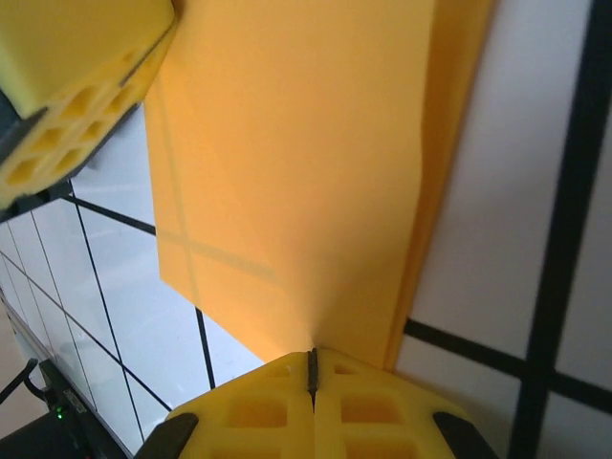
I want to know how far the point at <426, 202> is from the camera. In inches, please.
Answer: I'd estimate 2.5 inches.
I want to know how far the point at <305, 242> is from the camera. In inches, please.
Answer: I'd estimate 3.3 inches.
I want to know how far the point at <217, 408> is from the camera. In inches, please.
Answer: I'd estimate 2.6 inches.
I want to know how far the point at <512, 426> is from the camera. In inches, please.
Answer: I'd estimate 2.6 inches.
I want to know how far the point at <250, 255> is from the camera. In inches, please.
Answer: I'd estimate 4.0 inches.
